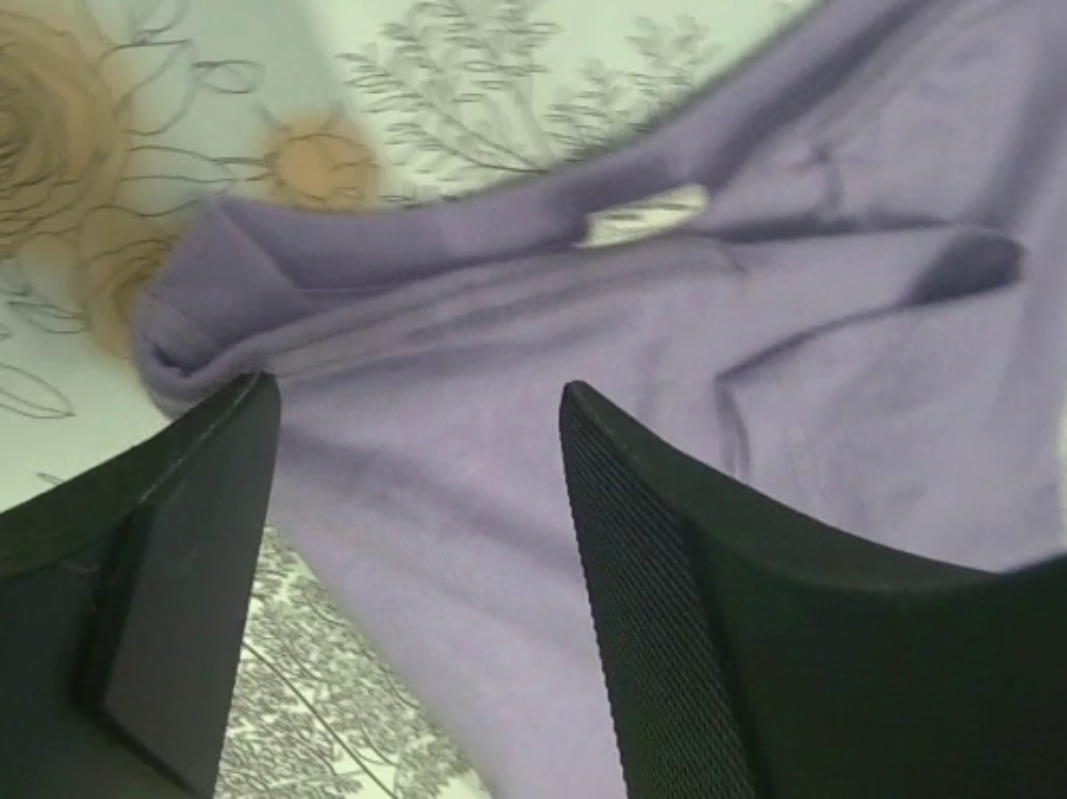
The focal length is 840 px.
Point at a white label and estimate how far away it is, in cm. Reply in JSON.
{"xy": [651, 215], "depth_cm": 18.1}
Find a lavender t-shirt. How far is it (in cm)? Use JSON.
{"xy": [844, 336], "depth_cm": 21.5}
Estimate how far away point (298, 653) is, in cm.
20.6
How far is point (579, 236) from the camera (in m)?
0.181
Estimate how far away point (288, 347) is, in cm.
16.4
